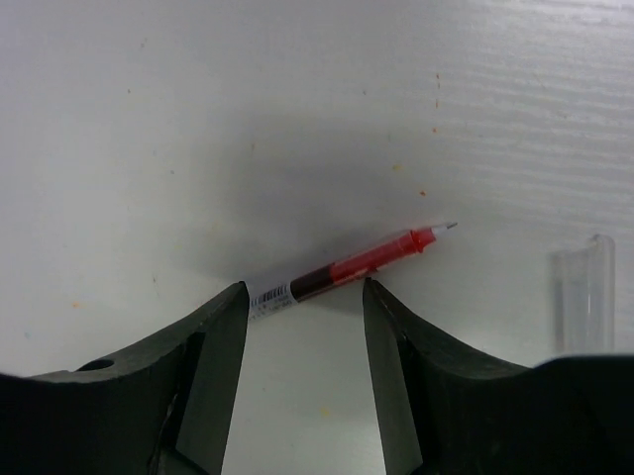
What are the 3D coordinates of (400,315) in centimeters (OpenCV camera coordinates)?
(2.2, 2.0, 10.6)

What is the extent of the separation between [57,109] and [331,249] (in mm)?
130

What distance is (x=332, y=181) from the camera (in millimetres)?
144

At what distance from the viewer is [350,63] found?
0.422ft

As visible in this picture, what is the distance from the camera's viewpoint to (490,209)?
13.2 cm

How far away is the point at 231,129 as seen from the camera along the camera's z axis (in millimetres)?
147

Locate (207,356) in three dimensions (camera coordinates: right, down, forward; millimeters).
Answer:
(-27, 28, 94)

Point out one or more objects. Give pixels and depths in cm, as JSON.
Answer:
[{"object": "red pen", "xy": [347, 270], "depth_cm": 14.8}]

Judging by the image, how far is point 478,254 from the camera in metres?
0.138

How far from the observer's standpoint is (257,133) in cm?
14.5

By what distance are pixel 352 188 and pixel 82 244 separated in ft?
0.439

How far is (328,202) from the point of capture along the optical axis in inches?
5.77

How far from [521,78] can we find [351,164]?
0.193 feet

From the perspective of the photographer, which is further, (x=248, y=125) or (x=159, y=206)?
(x=159, y=206)

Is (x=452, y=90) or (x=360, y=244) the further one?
(x=360, y=244)

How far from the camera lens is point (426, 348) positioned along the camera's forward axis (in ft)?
0.272

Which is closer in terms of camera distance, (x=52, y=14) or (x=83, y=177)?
(x=52, y=14)

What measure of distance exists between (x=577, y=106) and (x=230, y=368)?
5.12 inches
